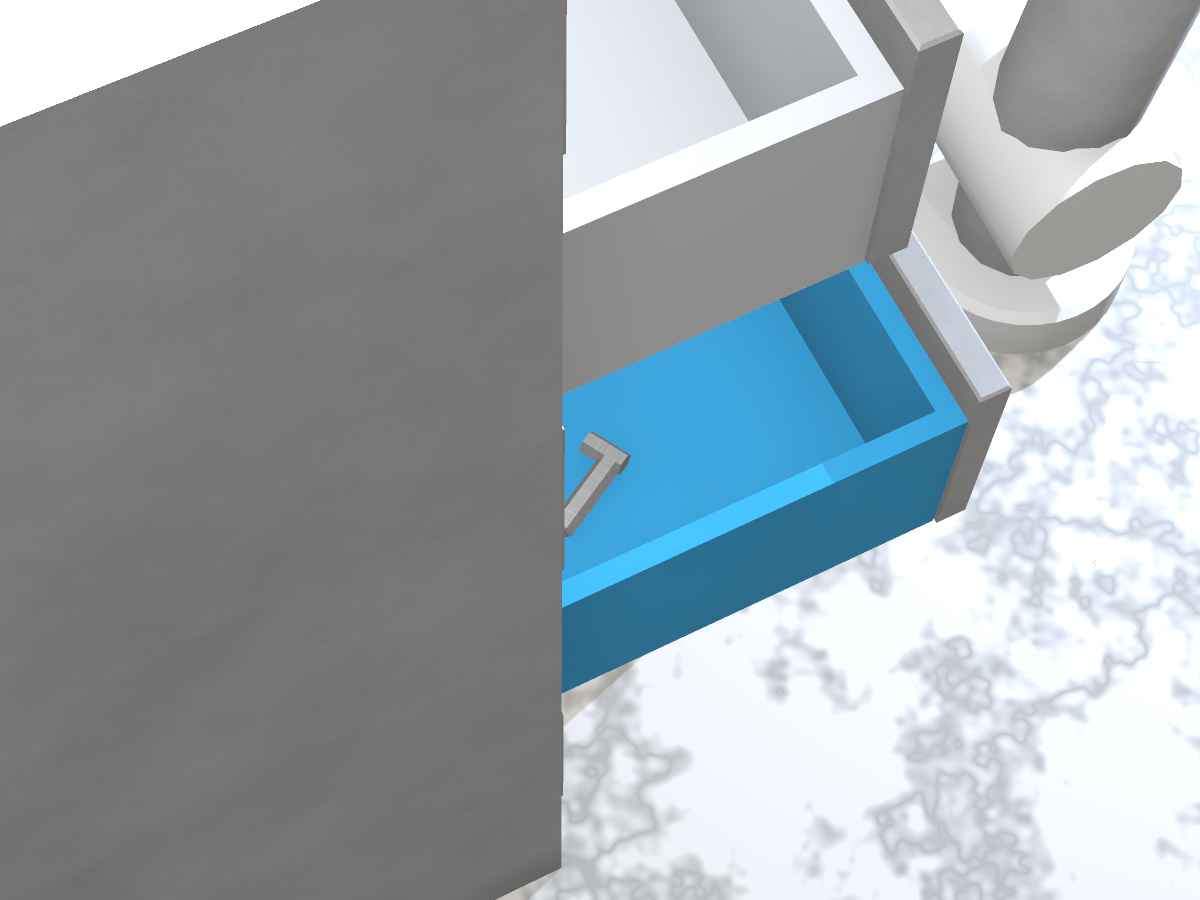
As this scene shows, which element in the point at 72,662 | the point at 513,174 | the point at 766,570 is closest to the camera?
the point at 513,174

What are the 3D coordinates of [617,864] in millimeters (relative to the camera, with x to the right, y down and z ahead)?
(7, 164, 952)

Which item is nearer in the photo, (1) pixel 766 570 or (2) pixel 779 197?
(2) pixel 779 197

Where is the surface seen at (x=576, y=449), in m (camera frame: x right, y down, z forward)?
(-0.009, 0.000, 0.877)

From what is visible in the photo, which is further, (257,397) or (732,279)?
(732,279)

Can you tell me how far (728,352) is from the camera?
894 mm

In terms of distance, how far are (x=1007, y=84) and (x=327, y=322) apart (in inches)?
20.37

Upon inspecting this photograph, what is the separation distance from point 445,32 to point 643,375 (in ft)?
1.577

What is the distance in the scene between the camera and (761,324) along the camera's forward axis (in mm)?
899

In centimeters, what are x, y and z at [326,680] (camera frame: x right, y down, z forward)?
(-7.4, 6.2, 65.2)

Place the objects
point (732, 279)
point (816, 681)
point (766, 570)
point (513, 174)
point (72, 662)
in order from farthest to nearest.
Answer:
point (816, 681) → point (766, 570) → point (732, 279) → point (72, 662) → point (513, 174)

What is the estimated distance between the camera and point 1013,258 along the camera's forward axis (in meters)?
0.962

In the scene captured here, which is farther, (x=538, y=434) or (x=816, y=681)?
(x=816, y=681)

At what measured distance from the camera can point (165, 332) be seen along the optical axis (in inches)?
17.91

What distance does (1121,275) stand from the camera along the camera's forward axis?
1.030 metres

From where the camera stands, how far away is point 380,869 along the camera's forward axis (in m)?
0.833

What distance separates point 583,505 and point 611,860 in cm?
17.1

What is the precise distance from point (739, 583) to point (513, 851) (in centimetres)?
14.7

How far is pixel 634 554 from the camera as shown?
2.535ft

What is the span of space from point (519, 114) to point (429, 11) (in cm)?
4.6

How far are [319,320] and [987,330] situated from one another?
594 mm

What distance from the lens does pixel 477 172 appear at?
18.04 inches

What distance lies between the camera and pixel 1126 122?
92.8 centimetres
